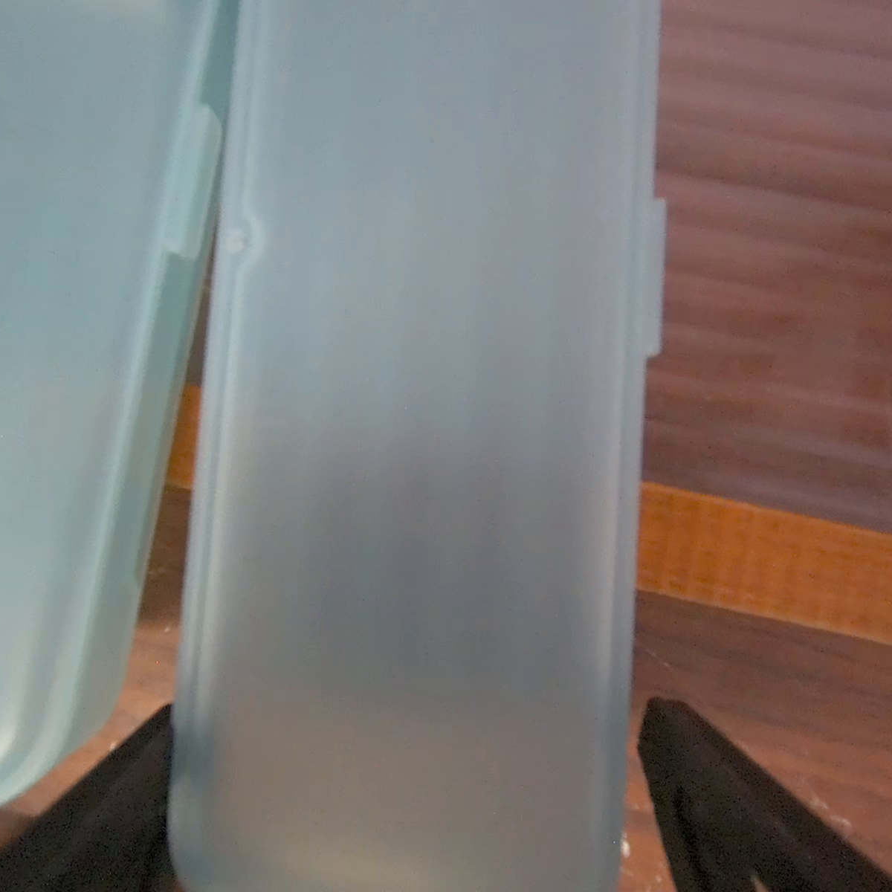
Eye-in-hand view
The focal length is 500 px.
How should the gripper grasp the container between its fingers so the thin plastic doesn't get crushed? Gently, by its long sides
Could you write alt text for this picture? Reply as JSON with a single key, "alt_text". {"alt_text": "Close-up of two translucent pale blue-green plastic cases on a brown wooden surface, with dark gripper fingers on either side of one case."}
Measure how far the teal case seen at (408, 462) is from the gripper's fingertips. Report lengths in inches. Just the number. 1.9
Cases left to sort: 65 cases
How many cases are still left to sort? 65 cases
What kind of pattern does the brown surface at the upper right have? It has dark and light streaks running roughly crosswise, like wood grain or ridges.
